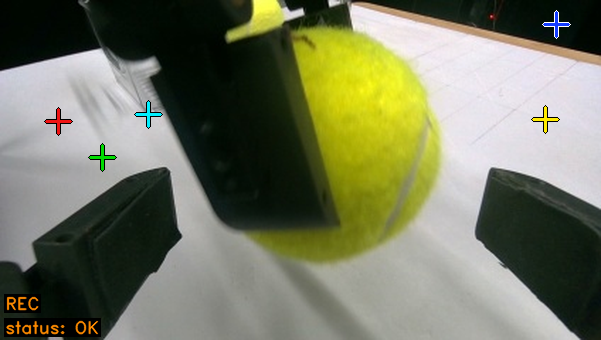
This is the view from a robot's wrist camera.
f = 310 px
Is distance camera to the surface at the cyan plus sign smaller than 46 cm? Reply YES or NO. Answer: YES
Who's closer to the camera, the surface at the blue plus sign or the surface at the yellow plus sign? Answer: the surface at the yellow plus sign
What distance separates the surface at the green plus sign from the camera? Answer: 21.0 cm
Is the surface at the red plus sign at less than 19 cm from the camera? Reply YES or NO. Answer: NO
